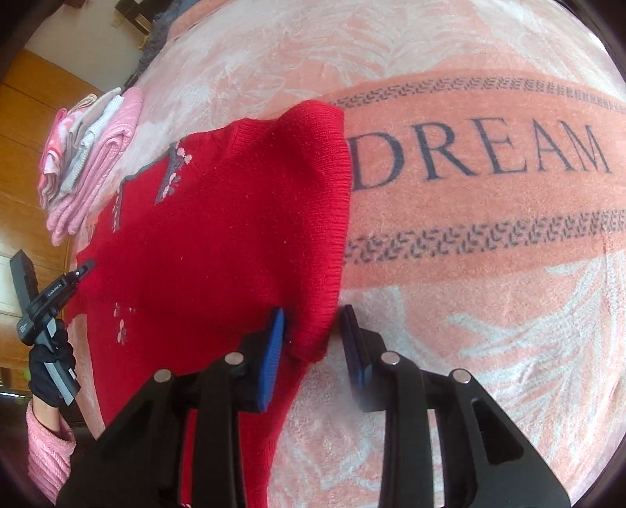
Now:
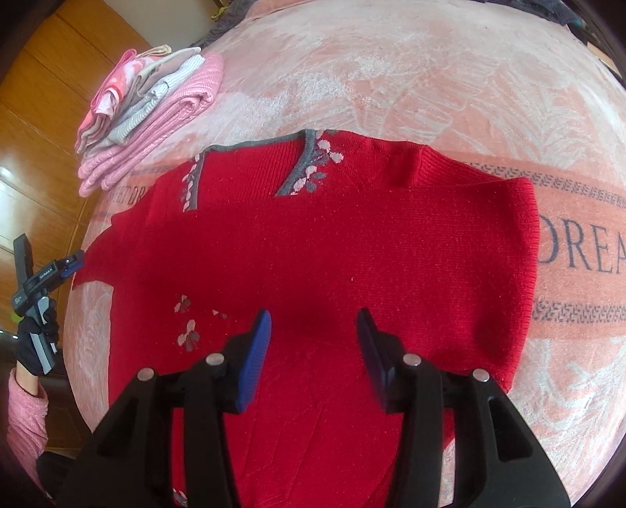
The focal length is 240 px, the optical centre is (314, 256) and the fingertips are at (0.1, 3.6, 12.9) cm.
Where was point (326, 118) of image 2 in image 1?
[191, 126]
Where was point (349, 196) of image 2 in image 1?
[184, 190]
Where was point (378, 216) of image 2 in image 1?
[197, 198]
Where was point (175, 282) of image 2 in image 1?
[111, 293]
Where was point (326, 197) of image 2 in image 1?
[175, 196]
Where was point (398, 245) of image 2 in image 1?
[207, 219]
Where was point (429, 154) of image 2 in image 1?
[245, 125]
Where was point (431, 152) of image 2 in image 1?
[247, 122]
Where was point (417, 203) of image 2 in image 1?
[220, 175]
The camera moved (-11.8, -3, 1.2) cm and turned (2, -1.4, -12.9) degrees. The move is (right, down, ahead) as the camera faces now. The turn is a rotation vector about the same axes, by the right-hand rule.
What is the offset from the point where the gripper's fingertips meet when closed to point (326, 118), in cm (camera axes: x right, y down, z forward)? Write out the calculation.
Same point in image 1: (191, 126)
Lens distortion: too large to triangulate
Depth ≈ 22.8 cm
Right of the camera ≈ 1.3 cm
Down from the camera ≈ -14.8 cm
From the fingertips = (right, down, depth) - fingertips = (1.3, -14.8, 22.8) - (0.1, 3.6, 12.9) = (1.2, -18.4, 9.9) cm
Between the fingers? no
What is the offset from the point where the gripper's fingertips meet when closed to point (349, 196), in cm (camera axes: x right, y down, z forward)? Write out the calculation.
Same point in image 1: (184, 190)
Lens distortion: too large to triangulate
Depth ≈ 17.2 cm
Right of the camera = (x - centre x) * depth / focal length = (349 - 314) * 17.2 / 240 = 2.5 cm
Down from the camera = (y - centre y) * depth / focal length = (196 - 256) * 17.2 / 240 = -4.3 cm
From the fingertips = (right, down, depth) - fingertips = (2.5, -4.3, 17.2) - (0.1, 3.6, 12.9) = (2.4, -7.9, 4.3) cm
Between the fingers? no
